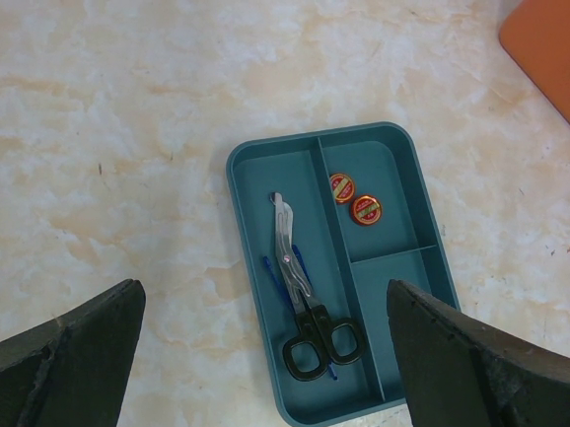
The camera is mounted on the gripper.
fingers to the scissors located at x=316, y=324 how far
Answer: About 18 cm from the scissors located at x=316, y=324.
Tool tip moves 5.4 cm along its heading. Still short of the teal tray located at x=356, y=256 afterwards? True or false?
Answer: true
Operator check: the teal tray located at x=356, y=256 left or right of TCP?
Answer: Right for the teal tray located at x=356, y=256.
